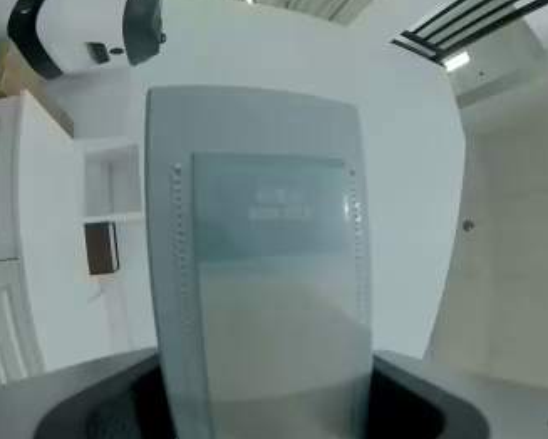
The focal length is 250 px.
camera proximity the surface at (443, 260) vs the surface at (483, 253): the surface at (443, 260)
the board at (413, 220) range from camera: 1.70 m
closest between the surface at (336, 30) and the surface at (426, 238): the surface at (336, 30)
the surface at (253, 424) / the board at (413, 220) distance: 1.92 m
